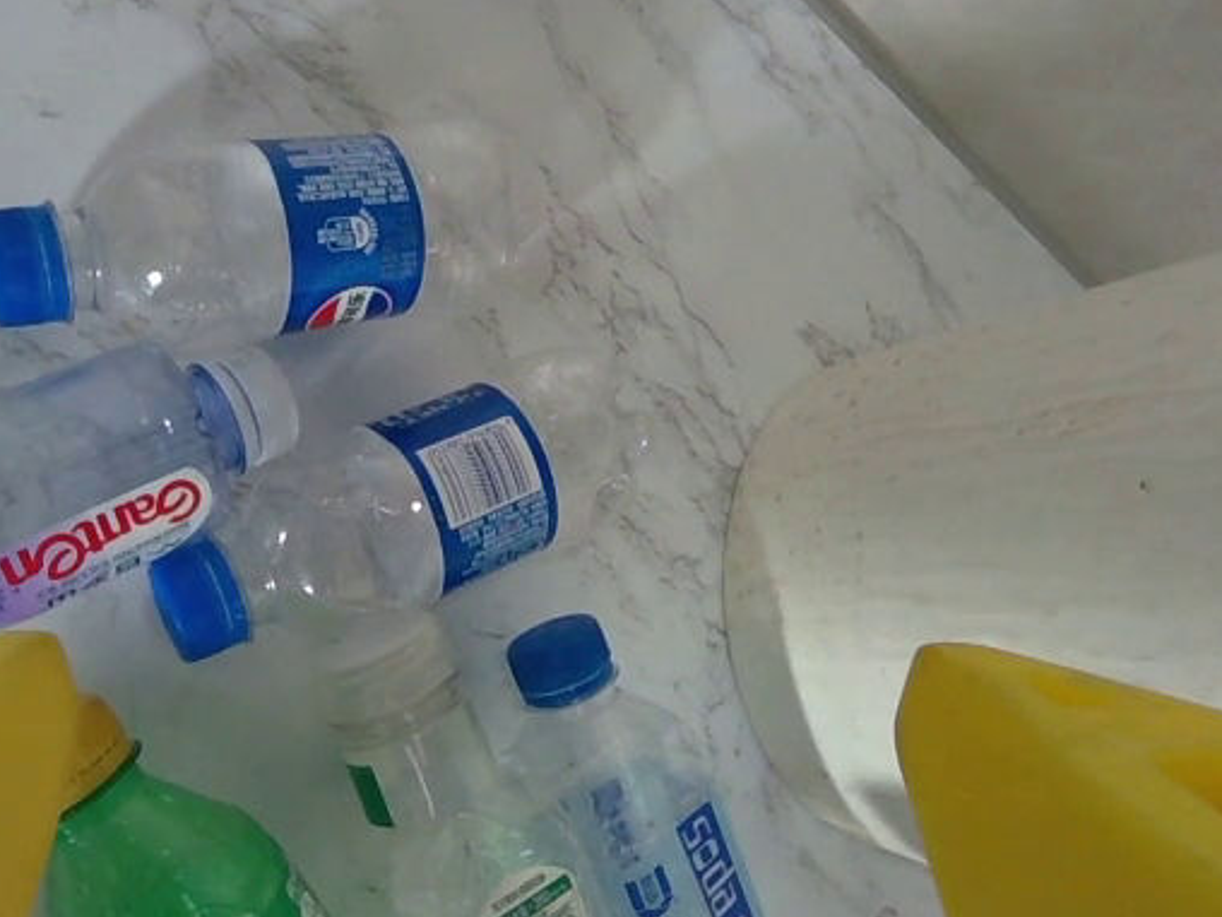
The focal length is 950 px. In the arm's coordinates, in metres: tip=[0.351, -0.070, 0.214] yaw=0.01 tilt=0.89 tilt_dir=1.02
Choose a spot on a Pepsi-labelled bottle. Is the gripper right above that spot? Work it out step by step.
Pepsi-labelled bottle: pixel (289, 234)
Spot straight below the gripper: (89, 618)
Error right in the image ≈ 0.030 m
Error up in the image ≈ 0.102 m
Image right, in the arm's axes = (cos(yaw), sin(yaw)) = (cos(0.01), sin(0.01)) = (1.000, 0.010)
Image up, in the arm's axes = (-sin(yaw), cos(yaw)) = (-0.010, 1.000)
Move = error right × image right + error up × image up = 0.030 × (1.000, 0.010) + 0.102 × (-0.010, 1.000) = (0.029, 0.102) m
Goal = tip + move = (0.351, -0.070) + (0.029, 0.102) = (0.380, 0.032) m
Length of the move = √(0.029² + 0.102²) = 0.106 m
Lined up (within 0.02 m)? 0.106 ≥ 0.02, so no
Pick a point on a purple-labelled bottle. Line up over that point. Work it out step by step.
Purple-labelled bottle: pixel (25, 494)
Spot straight below the gripper: (89, 618)
Error right in the image ≈ -0.026 m
Error up in the image ≈ 0.029 m
Image right, in the arm's axes = (cos(yaw), sin(yaw)) = (cos(0.01), sin(0.01)) = (1.000, 0.010)
Image up, in the arm's axes = (-sin(yaw), cos(yaw)) = (-0.010, 1.000)
Move = error right × image right + error up × image up = -0.026 × (1.000, 0.010) + 0.029 × (-0.010, 1.000) = (-0.026, 0.029) m
Goal = tip + move = (0.351, -0.070) + (-0.026, 0.029) = (0.325, -0.041) m
Length of the move = √((-0.026)² + 0.029²) = 0.039 m
Lined up before the move (within 0.02 m)? 0.039 ≥ 0.02, so no
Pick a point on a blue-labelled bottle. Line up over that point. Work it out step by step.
Blue-labelled bottle: pixel (407, 516)
Spot straight below the gripper: (89, 618)
Error right in the image ≈ 0.069 m
Error up in the image ≈ 0.029 m
Image right, in the arm's axes = (cos(yaw), sin(yaw)) = (cos(0.01), sin(0.01)) = (1.000, 0.010)
Image up, in the arm's axes = (-sin(yaw), cos(yaw)) = (-0.010, 1.000)
Move = error right × image right + error up × image up = 0.069 × (1.000, 0.010) + 0.029 × (-0.010, 1.000) = (0.069, 0.030) m
Goal = tip + move = (0.351, -0.070) + (0.069, 0.030) = (0.420, -0.040) m
Length of the move = √(0.069² + 0.030²) = 0.075 m
Lined up before the move (within 0.02 m)? 0.075 ≥ 0.02, so no
